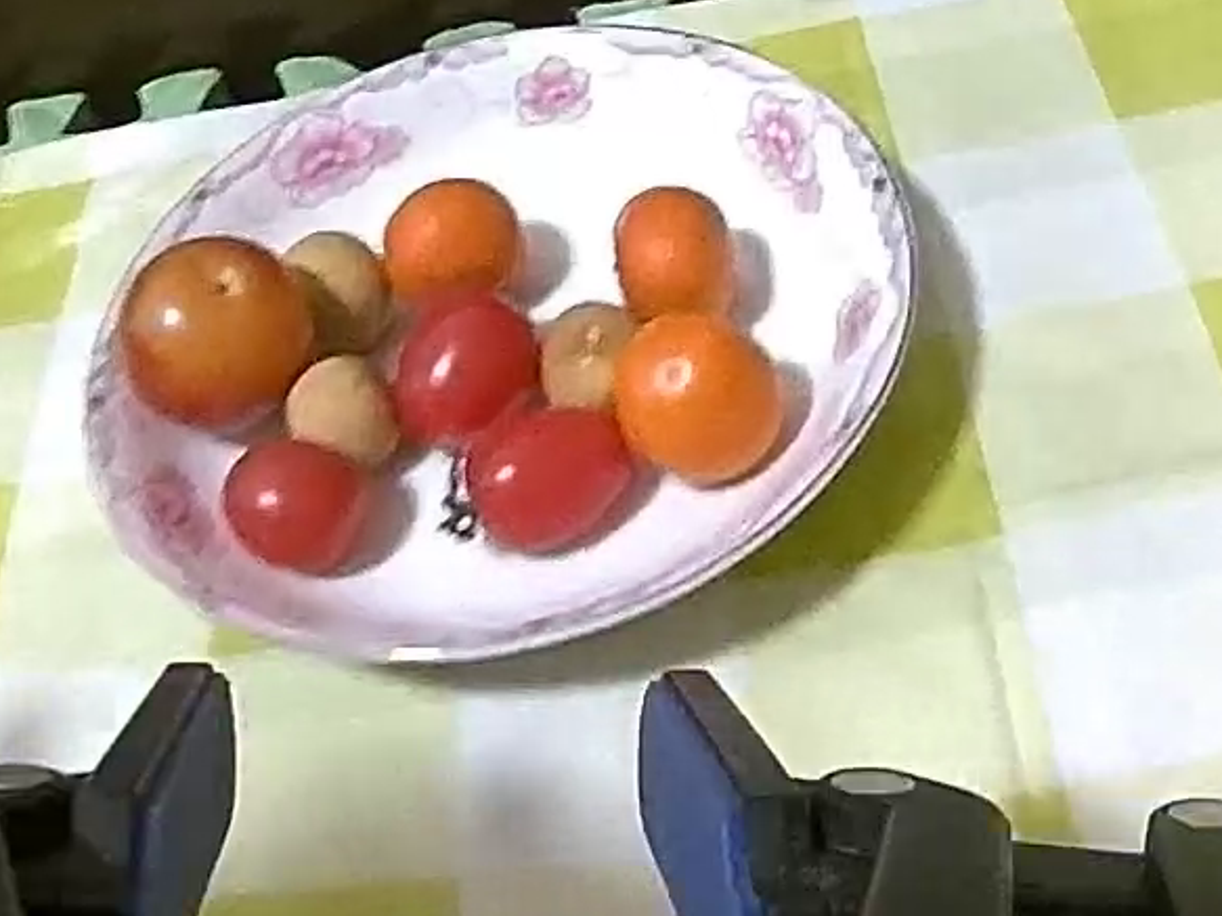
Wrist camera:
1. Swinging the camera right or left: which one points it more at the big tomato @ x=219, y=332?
Left
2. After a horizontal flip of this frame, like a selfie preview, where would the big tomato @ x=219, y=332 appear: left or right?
Right
